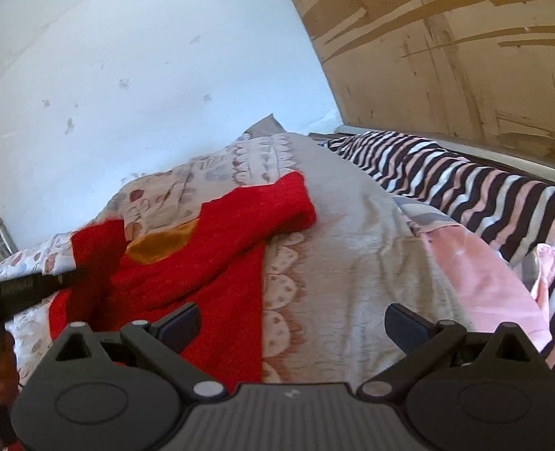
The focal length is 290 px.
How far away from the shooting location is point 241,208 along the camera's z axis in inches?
17.35

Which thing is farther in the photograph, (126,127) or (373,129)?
(126,127)

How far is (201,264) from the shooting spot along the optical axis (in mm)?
335

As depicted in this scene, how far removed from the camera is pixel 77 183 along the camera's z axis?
1374mm

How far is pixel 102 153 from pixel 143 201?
39.86 inches

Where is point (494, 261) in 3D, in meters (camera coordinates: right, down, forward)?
(0.179, 0.028, 0.187)

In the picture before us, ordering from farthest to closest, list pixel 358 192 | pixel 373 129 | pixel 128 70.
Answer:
pixel 128 70 > pixel 373 129 > pixel 358 192

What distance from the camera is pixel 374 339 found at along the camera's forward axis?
0.16 m

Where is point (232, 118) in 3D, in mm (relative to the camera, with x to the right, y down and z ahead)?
(-233, -550, 1397)

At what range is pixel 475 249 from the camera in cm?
21.0

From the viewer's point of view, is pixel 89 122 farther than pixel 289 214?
Yes

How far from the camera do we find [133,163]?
4.588ft

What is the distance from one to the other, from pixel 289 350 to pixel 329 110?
146.6 centimetres

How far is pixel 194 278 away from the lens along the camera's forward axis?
12.36 inches

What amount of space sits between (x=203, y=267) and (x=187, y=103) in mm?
1273

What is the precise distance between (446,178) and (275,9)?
4.569 ft

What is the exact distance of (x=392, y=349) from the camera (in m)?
0.15

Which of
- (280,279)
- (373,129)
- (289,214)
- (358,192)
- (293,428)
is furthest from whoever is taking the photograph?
(373,129)

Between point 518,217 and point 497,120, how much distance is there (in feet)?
1.34

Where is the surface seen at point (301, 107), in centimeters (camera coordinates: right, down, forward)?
(12.2, -62.0, 141.9)

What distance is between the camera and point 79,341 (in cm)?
6.9

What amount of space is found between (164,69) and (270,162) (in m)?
1.11

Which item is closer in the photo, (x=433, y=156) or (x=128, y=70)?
(x=433, y=156)
